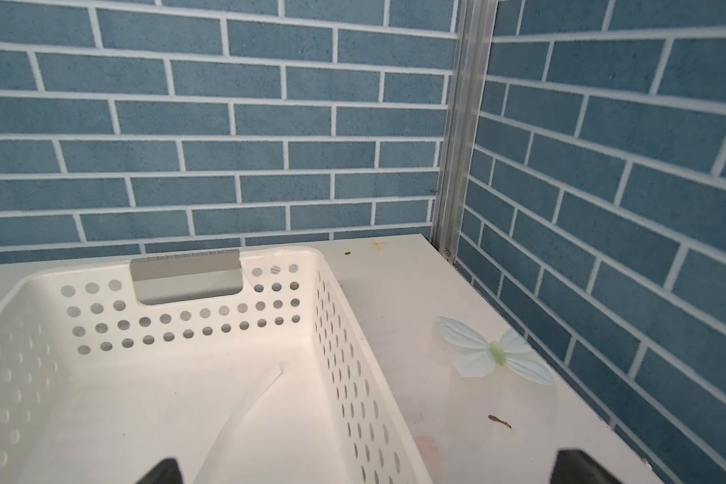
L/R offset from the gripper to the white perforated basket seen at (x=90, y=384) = Left: 21.4 centimeters.
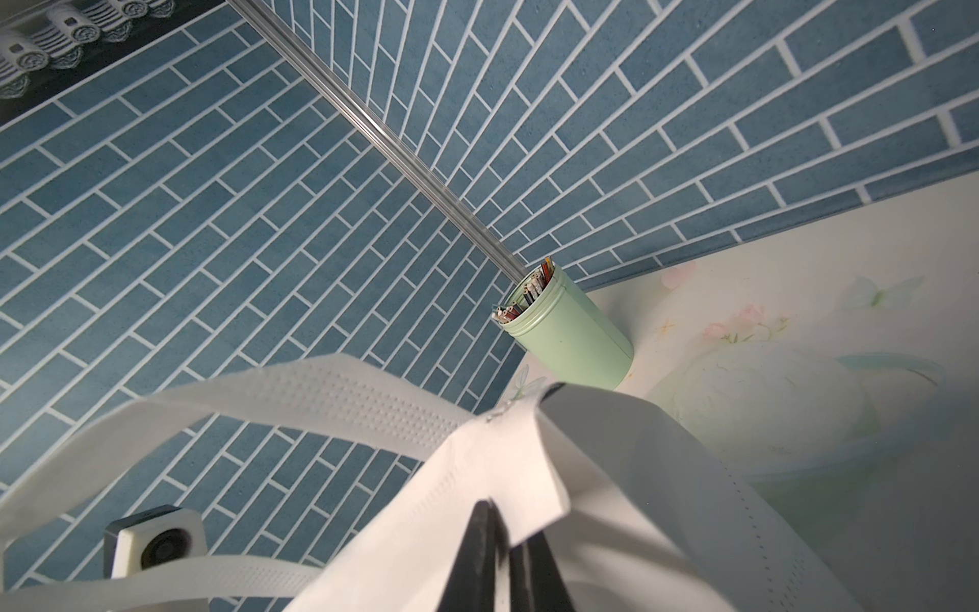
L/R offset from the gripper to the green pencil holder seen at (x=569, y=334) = Right: 9.1 centimeters.
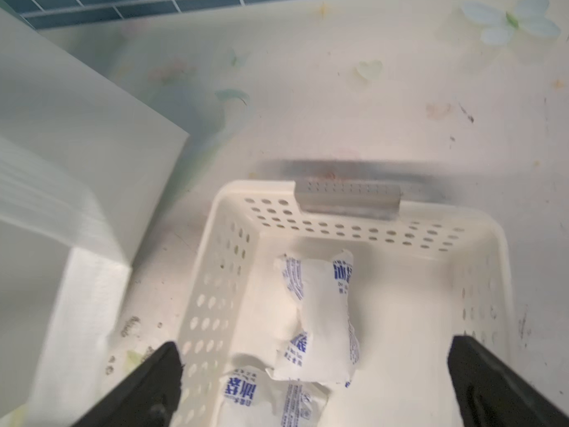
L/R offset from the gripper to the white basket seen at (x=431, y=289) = Right: 11.0 centimeters.
